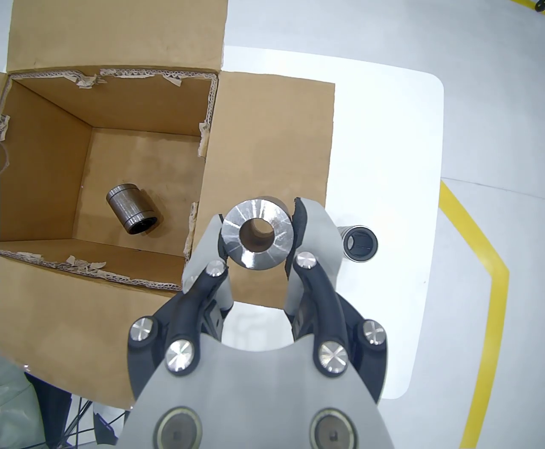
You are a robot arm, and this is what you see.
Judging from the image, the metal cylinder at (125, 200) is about eight centimetres long.
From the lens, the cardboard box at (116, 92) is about twenty-six centimetres away.
